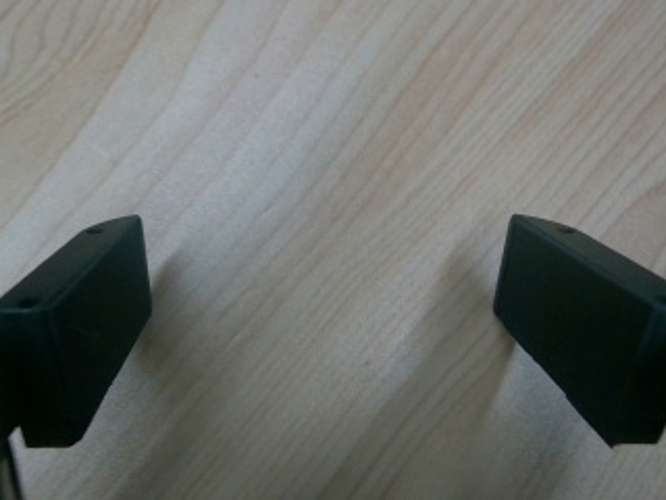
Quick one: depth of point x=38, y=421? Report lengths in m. 0.061 metres.
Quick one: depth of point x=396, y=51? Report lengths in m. 0.124 metres.
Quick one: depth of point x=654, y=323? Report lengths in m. 0.065 metres.
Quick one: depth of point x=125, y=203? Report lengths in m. 0.104 metres.
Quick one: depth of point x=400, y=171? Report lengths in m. 0.113 metres.
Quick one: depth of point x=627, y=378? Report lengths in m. 0.069 metres.
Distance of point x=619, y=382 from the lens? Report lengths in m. 0.070 metres.
